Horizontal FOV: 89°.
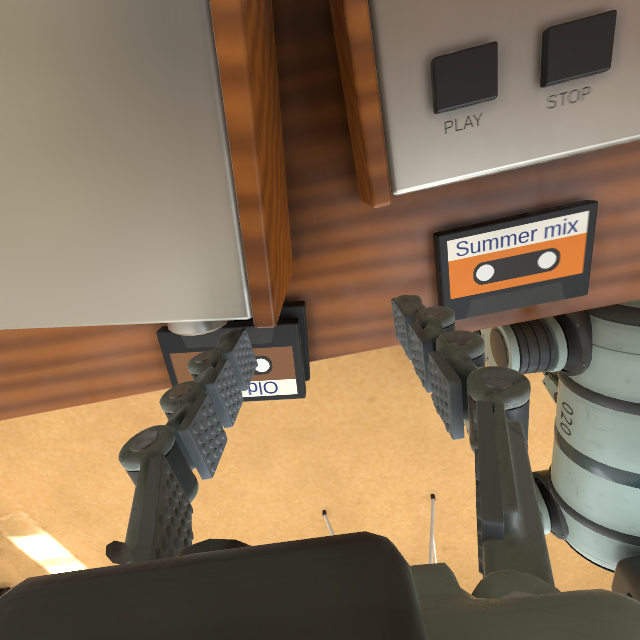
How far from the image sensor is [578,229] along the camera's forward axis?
207mm

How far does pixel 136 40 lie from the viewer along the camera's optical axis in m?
0.100

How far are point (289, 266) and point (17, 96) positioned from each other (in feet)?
0.421

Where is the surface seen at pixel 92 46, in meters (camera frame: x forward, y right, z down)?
(0.101, -0.071, -0.086)

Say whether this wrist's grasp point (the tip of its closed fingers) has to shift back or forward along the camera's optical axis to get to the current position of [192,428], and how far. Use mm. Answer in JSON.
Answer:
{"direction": "back", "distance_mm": 50}

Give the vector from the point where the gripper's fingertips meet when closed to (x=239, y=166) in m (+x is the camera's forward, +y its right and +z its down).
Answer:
(-0.037, -0.029, -0.066)

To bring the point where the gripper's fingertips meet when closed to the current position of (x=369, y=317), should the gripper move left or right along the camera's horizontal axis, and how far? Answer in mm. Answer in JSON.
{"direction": "right", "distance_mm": 37}

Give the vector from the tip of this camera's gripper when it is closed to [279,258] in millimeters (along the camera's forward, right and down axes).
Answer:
(5, -20, -42)

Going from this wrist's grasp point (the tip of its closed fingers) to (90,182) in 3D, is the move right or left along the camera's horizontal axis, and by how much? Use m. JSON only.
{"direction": "left", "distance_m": 0.084}

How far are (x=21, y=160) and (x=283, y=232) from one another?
0.344 feet

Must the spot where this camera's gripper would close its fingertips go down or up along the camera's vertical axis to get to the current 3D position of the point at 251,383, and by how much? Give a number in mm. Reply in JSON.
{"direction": "down", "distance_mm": 35}

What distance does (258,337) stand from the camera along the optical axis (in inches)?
8.89

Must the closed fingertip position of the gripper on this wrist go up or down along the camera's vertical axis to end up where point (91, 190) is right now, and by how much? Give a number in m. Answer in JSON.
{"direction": "up", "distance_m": 0.060}

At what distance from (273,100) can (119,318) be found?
4.87 inches

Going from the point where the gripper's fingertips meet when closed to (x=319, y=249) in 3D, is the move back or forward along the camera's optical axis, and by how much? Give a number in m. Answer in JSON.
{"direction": "forward", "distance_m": 0.074}

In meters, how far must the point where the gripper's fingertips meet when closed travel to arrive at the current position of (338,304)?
0.094

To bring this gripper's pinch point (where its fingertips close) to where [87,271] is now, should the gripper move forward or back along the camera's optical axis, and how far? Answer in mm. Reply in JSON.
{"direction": "back", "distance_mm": 20}

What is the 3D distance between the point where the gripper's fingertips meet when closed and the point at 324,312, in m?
0.095

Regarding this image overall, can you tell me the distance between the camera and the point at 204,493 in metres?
1.396

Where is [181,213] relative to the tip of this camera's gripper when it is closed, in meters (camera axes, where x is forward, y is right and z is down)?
(-0.029, -0.053, -0.053)
